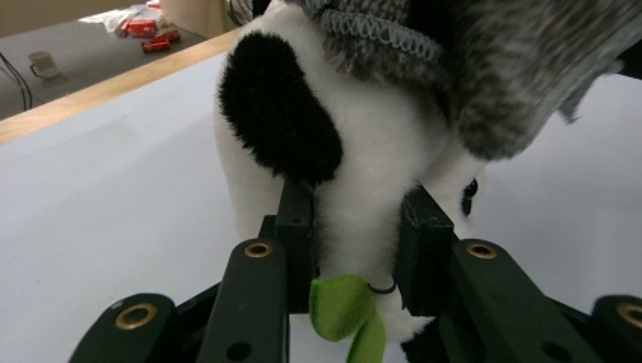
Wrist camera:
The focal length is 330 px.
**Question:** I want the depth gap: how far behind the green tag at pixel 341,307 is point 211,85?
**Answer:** 0.265m

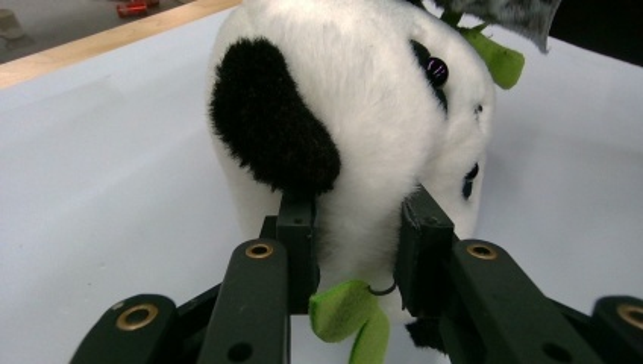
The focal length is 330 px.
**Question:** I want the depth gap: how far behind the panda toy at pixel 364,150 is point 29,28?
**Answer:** 1.368m

